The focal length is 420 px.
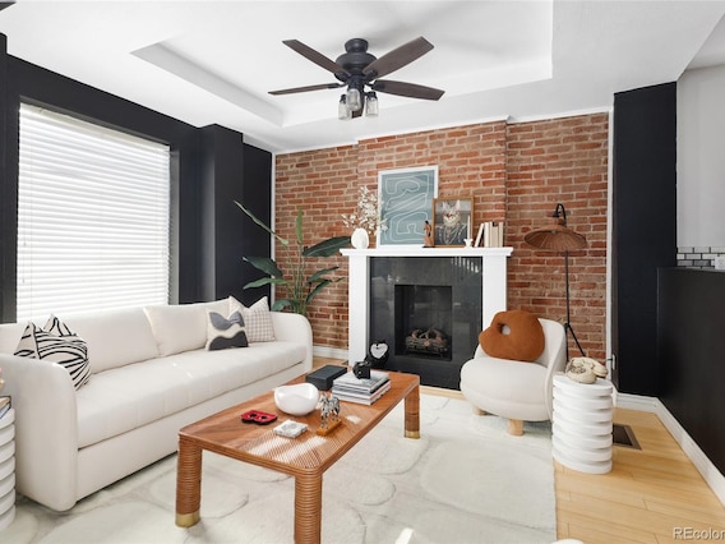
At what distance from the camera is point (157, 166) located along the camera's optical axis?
4.10m

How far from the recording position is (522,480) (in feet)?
7.66

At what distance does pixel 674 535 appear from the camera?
1913mm

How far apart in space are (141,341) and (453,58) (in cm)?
318

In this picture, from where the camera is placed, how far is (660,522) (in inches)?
78.9

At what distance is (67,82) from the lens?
314 centimetres

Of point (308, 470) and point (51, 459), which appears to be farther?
point (51, 459)

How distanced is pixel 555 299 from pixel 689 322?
1.36 meters

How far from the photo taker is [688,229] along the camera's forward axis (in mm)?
3427

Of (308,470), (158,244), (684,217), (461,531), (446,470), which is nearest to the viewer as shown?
(308,470)

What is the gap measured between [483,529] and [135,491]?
1.72 metres

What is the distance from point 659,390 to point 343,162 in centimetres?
377

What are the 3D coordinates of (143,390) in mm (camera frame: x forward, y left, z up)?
(2385, 1256, -676)

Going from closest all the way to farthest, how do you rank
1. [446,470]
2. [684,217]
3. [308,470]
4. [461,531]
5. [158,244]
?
[308,470]
[461,531]
[446,470]
[684,217]
[158,244]

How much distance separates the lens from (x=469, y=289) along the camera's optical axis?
408cm

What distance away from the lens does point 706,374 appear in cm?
244

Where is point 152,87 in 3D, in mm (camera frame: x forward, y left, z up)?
(3342, 1687, 1480)

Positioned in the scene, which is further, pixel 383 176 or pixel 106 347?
pixel 383 176

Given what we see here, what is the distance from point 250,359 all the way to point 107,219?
179cm

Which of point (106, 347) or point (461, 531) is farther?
point (106, 347)

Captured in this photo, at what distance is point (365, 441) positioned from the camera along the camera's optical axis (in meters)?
2.77

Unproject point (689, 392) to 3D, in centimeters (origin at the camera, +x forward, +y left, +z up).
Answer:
(269, -201, -74)

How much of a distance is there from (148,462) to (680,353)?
11.2 ft
